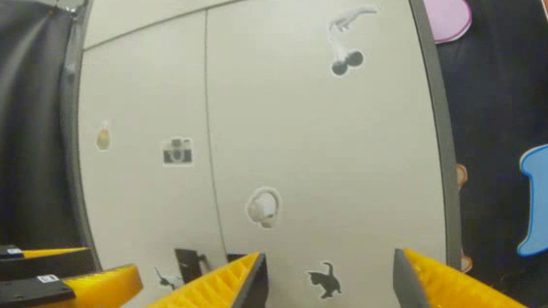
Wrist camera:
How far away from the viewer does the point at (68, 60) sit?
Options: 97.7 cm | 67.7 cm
67.7 cm
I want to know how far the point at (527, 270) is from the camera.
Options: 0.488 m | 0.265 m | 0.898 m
0.488 m
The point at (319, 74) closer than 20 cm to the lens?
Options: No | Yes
No
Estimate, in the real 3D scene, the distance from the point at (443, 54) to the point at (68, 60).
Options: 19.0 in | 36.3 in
36.3 in
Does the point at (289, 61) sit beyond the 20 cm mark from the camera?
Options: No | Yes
Yes
